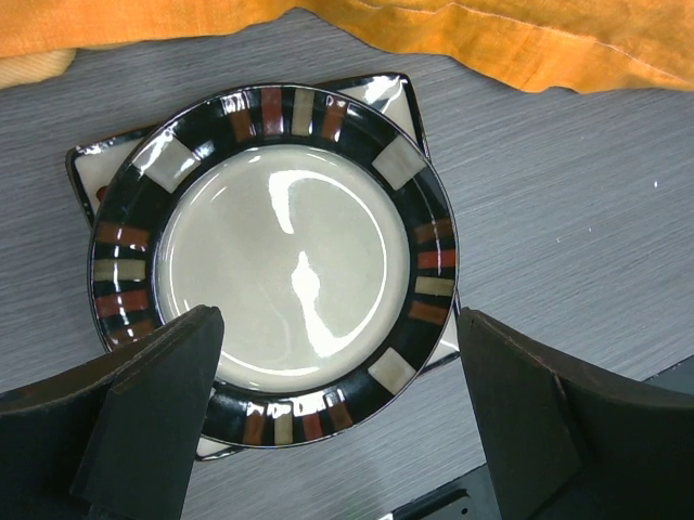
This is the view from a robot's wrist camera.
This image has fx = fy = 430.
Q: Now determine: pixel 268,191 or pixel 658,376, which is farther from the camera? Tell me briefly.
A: It would be pixel 658,376.
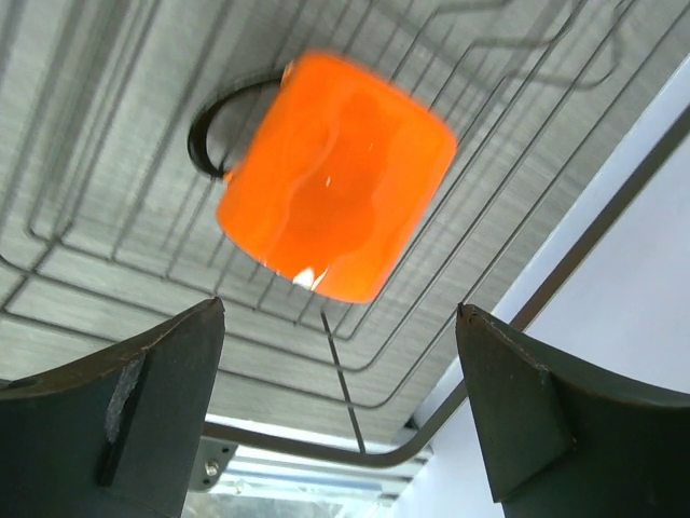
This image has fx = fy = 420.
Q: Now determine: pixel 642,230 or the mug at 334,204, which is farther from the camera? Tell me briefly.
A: It would be pixel 642,230.
